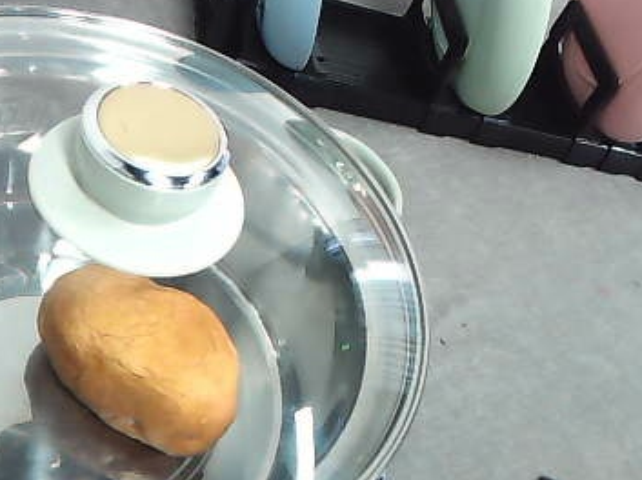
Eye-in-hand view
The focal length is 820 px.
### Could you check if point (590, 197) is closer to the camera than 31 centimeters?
No

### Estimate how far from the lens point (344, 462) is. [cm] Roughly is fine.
28 centimeters

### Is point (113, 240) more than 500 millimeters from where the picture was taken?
No

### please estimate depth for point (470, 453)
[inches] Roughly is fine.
19 inches

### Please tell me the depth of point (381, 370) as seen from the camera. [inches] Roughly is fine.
13 inches

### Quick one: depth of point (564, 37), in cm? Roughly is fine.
72 centimeters

